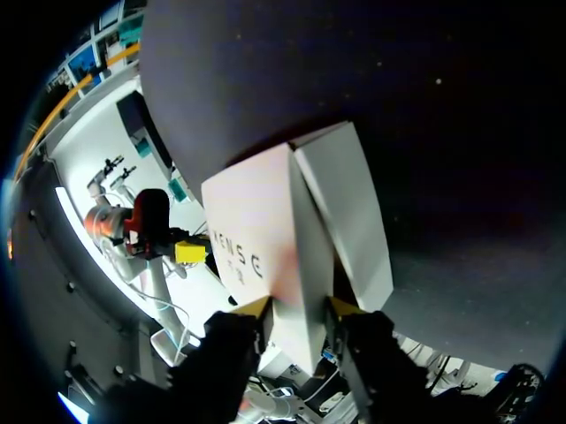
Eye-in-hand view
Is pixel (308, 246) at a shallower depth than pixel (166, 187)? Yes or no?
Answer: yes
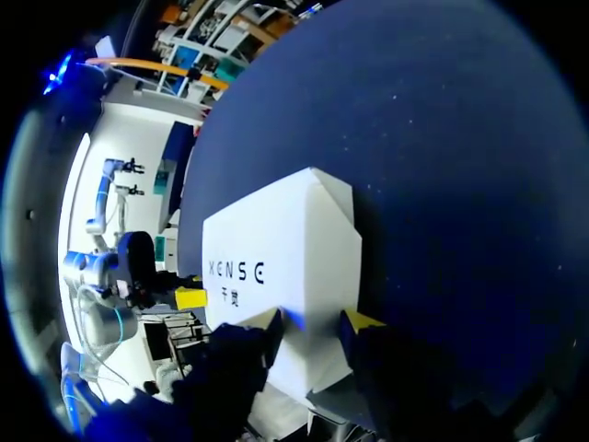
Is pixel (326, 257) at a shallower depth than pixel (376, 136)? Yes or no?
Answer: yes
